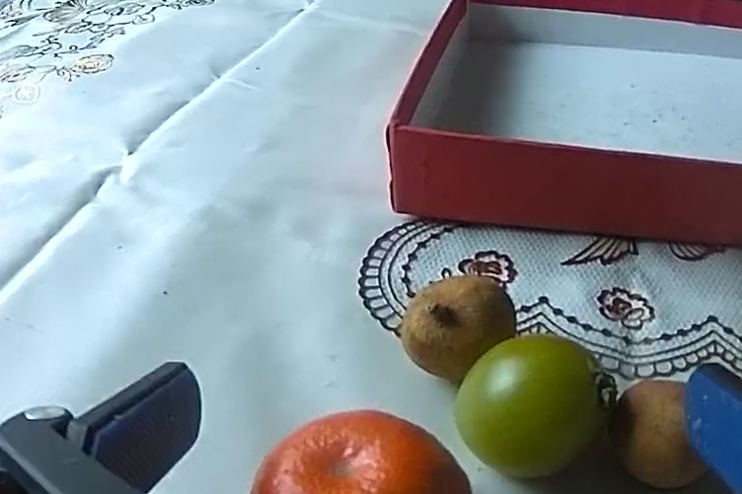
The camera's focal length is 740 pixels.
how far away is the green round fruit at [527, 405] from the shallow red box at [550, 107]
19.4 cm
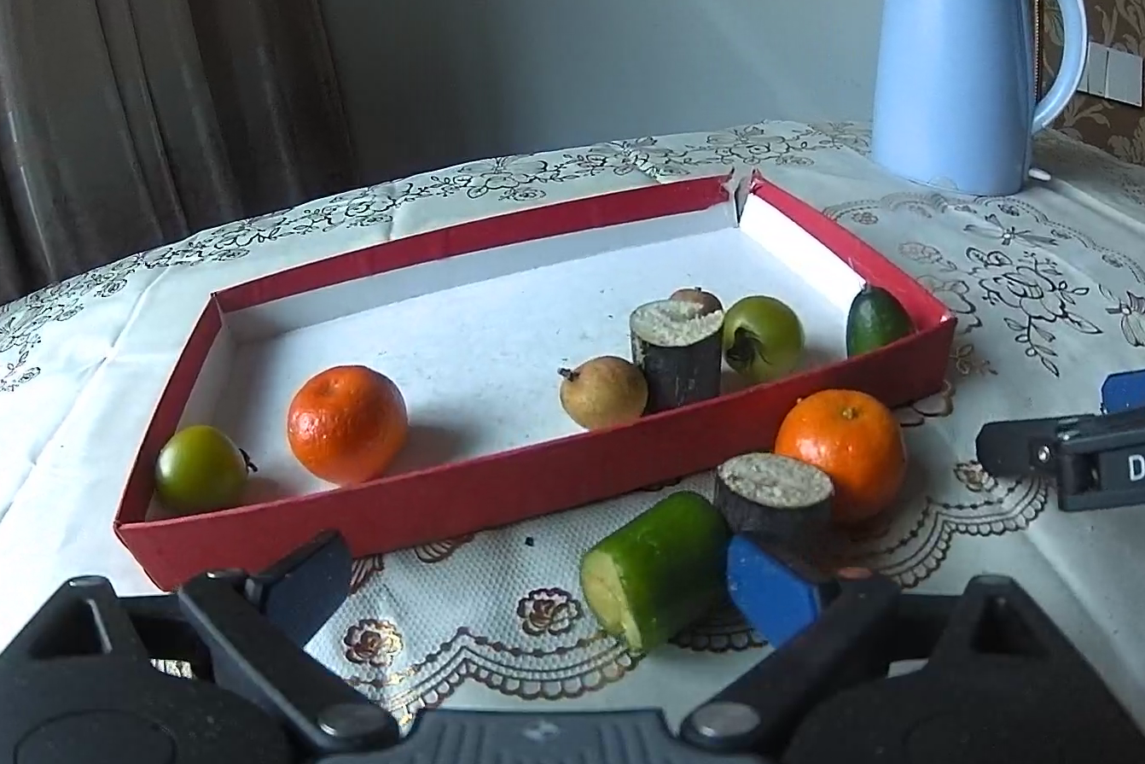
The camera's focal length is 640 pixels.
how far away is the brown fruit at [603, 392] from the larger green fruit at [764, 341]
6.6 cm
